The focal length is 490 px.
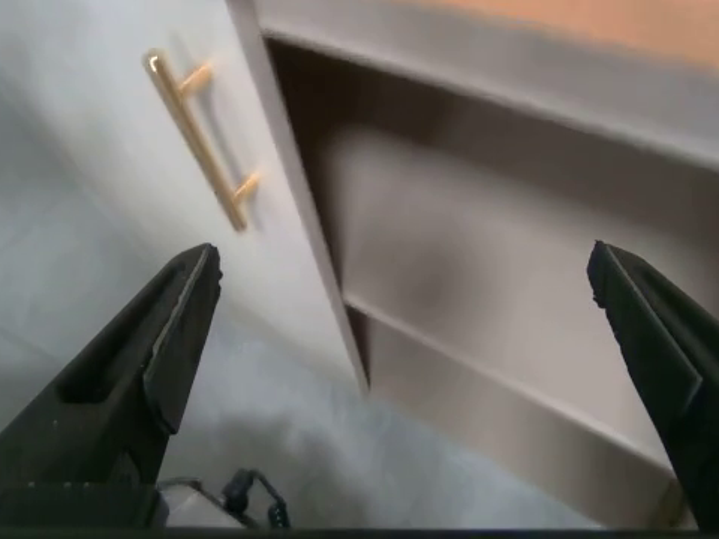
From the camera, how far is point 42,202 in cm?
67.8

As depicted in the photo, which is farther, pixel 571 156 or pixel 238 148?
pixel 571 156

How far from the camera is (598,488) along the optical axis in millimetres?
606

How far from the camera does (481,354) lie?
0.459m

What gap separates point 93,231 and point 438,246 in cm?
54.3

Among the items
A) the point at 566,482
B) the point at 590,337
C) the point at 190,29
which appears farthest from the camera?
the point at 566,482

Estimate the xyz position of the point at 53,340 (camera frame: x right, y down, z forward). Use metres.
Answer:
(-0.481, 0.112, 0.778)

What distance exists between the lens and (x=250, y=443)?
842 millimetres

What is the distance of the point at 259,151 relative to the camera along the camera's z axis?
334mm

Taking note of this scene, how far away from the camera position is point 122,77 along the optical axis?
0.358 meters

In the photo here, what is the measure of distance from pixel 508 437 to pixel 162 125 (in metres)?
0.564

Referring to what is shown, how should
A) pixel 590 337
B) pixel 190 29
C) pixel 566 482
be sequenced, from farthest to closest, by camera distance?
1. pixel 566 482
2. pixel 590 337
3. pixel 190 29

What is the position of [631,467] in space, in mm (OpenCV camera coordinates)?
(345, 252, 608)

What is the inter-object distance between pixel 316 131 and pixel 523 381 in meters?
0.396

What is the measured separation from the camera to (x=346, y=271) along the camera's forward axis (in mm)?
532

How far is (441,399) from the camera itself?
700mm

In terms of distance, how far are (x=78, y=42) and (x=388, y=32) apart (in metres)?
0.270

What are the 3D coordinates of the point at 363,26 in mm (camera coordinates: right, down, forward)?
(2, -106, 213)

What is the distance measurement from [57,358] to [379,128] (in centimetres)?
63.4

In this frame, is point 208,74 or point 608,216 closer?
point 208,74

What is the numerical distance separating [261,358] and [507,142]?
0.583m

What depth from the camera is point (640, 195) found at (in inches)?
19.94

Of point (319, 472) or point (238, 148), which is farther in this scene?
point (319, 472)
